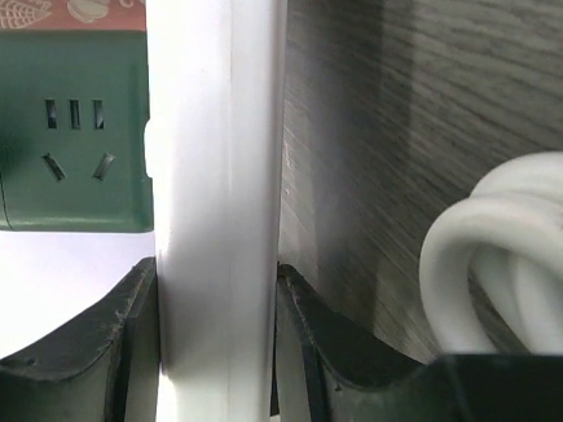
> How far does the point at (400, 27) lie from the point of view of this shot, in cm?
I'd say 12.2 cm.
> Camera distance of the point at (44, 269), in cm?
I'd estimate 55.5 cm.
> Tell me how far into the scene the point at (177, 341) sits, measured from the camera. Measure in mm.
Estimated at 124 mm.
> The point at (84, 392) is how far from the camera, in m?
Depth: 0.053 m.
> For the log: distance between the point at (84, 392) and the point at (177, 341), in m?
About 0.073 m.
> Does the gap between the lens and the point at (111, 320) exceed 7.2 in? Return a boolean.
False
